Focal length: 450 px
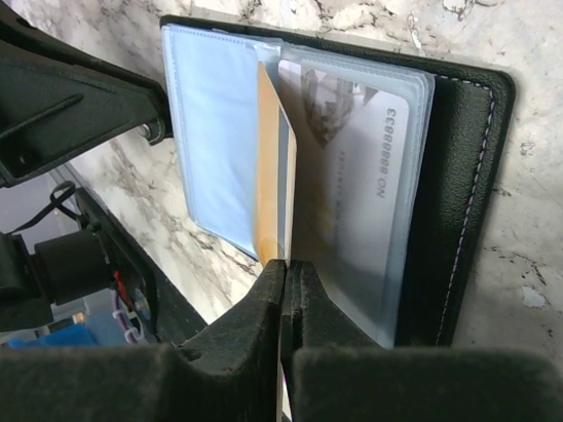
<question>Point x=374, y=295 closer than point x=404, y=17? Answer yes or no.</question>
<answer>No</answer>
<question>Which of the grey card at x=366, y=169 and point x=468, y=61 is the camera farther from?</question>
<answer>The grey card at x=366, y=169</answer>
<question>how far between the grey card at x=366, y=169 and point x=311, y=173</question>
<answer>2.3 cm</answer>
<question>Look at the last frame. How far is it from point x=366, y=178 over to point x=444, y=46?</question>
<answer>4.1 cm</answer>
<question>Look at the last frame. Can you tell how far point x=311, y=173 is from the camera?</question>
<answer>14.5 cm</answer>
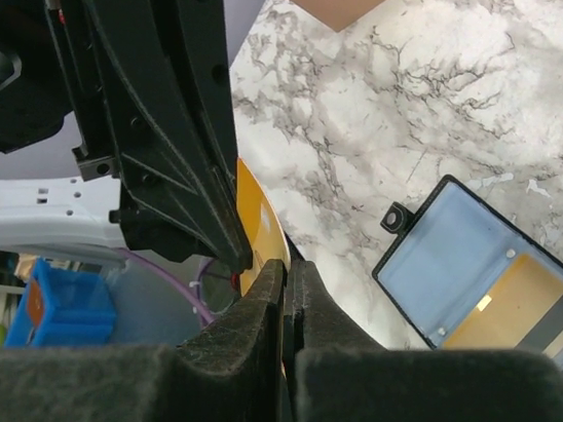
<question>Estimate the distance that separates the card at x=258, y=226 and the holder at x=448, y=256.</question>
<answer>18.4 cm</answer>
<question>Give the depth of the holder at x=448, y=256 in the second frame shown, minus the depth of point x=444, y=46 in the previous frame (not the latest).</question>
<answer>20.6 cm</answer>
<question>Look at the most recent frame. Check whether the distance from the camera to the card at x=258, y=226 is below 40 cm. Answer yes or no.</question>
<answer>Yes</answer>
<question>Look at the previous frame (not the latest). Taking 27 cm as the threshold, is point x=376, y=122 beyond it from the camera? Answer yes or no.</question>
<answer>No</answer>
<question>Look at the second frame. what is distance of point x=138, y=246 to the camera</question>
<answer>43.6 cm</answer>
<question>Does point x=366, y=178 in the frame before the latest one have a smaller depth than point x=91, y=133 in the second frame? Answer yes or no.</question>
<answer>Yes</answer>
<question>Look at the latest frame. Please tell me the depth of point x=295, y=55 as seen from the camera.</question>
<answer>53.7 cm</answer>
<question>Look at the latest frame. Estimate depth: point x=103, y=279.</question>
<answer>86.2 cm</answer>
